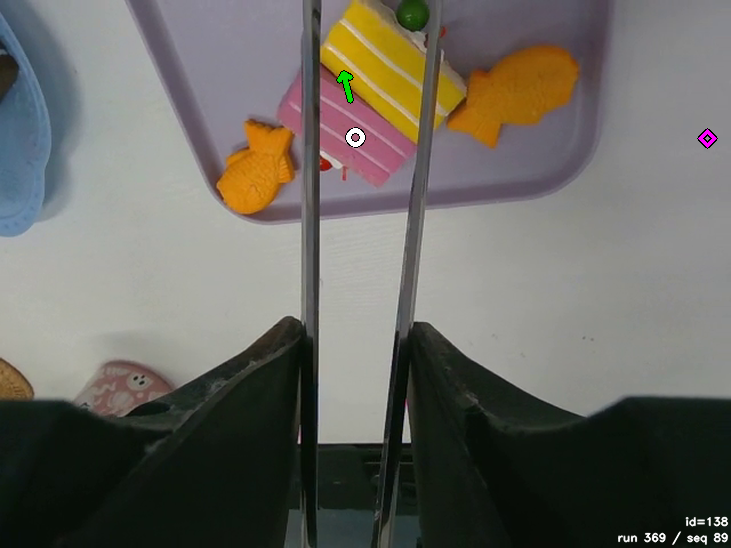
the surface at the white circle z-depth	22.1 cm
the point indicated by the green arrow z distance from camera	20.4 cm
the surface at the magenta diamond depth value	22.5 cm
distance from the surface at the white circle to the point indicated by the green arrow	3.0 cm
